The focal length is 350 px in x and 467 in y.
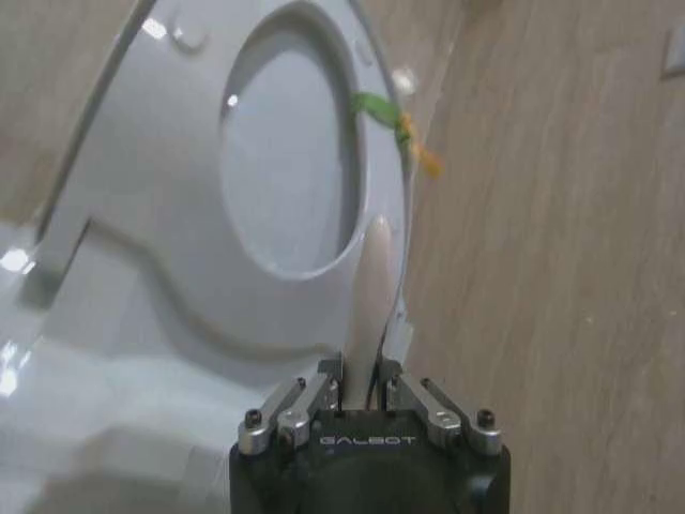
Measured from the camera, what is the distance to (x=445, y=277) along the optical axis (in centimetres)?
85.3

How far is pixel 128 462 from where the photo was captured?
1.038 ft

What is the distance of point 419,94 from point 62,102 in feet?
2.85

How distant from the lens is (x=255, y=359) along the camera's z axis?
1.398 ft

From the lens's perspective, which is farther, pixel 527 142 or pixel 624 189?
pixel 527 142

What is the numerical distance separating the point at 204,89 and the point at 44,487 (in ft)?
0.95

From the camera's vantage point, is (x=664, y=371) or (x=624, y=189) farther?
(x=624, y=189)

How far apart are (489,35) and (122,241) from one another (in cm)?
106.4

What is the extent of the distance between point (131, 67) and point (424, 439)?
1.098 ft

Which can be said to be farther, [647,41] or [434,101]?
[434,101]

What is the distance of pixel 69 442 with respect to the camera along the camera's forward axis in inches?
11.16

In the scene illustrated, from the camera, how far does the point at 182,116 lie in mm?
335

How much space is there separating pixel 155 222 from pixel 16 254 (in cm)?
10.9

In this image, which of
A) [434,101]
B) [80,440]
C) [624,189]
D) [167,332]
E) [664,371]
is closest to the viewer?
[80,440]

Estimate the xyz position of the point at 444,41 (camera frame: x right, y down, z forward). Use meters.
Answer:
(0.320, -0.517, 1.121)

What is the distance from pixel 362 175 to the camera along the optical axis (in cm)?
50.4

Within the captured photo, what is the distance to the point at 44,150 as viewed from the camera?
559mm

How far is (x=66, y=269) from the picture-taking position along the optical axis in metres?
0.32

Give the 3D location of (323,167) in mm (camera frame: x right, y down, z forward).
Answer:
(-33, -100, 528)

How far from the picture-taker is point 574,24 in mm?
820

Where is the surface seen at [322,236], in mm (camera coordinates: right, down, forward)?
(-34, -21, 515)

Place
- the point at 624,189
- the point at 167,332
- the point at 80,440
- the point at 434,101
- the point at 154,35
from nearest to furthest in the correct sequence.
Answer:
the point at 80,440, the point at 154,35, the point at 167,332, the point at 624,189, the point at 434,101

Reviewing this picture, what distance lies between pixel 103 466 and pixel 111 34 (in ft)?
1.85
